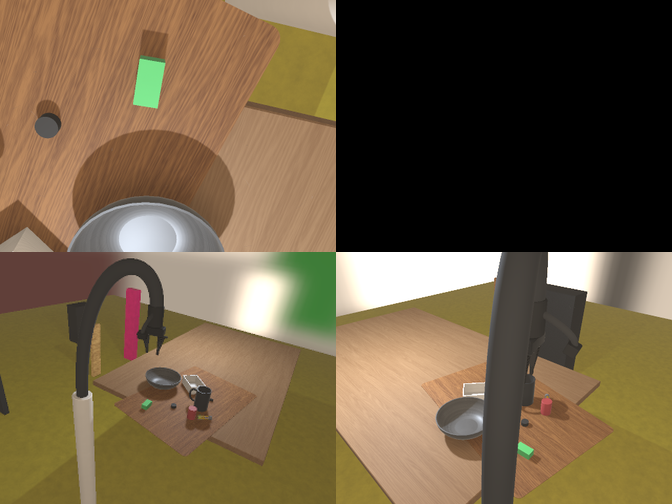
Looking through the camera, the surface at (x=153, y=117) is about thirty-nine centimetres away.
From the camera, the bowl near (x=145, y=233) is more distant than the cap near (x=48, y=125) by seven centimetres.
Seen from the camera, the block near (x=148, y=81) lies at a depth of thirty-five centimetres.
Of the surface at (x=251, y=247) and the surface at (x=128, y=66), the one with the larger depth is the surface at (x=251, y=247).
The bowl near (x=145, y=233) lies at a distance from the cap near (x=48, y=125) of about nineteen centimetres.
